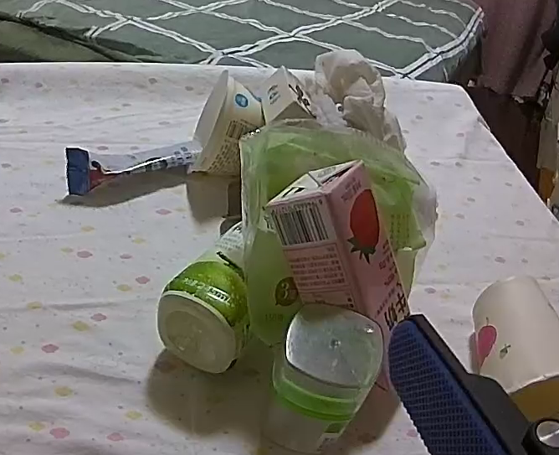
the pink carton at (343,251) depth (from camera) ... 25.8 centimetres
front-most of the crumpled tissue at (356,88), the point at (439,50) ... The crumpled tissue at (356,88)
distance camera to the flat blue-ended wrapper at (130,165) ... 41.5 centimetres
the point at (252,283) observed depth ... 27.6 centimetres
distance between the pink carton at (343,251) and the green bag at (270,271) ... 4.1 centimetres
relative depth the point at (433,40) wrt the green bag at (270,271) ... 126.9 centimetres
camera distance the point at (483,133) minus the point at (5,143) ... 15.8 centimetres
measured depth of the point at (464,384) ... 9.1 centimetres
